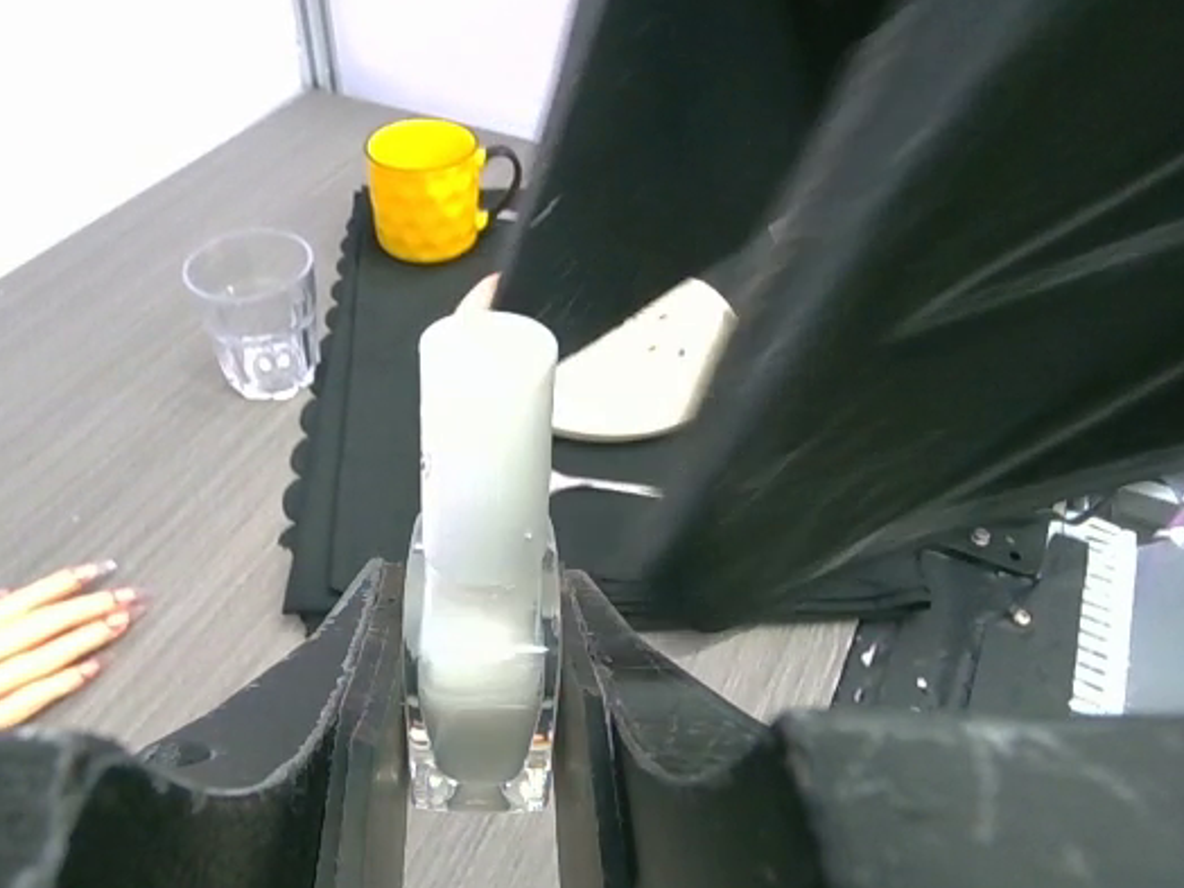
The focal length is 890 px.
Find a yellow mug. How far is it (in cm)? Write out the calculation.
Location: (423, 163)
Opposite edges: (444, 120), (444, 260)
Apparent span = 260 - 120 = 140 px
True span ≈ 11.1 cm
Distance from the camera = focal length · true span / apparent span = 890 · 11.1 / 140 = 70.6 cm
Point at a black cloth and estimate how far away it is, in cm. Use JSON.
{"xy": [353, 498], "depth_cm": 53.1}
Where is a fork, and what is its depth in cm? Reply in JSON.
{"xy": [620, 486], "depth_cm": 53.9}
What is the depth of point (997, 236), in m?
0.072
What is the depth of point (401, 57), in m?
0.955
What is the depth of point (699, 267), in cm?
14.1
